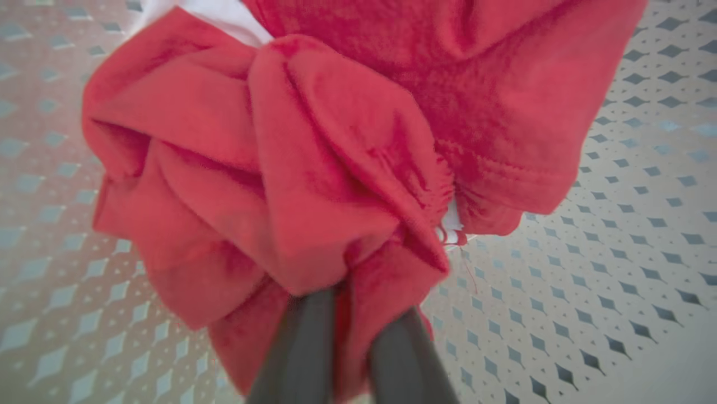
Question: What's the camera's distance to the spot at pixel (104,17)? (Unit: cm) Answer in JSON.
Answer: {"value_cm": 10}

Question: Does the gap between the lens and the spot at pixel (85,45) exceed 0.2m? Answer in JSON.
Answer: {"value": false}

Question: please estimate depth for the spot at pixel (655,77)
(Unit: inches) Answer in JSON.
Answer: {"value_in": 5}

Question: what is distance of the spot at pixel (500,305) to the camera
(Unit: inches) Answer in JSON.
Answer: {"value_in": 6}

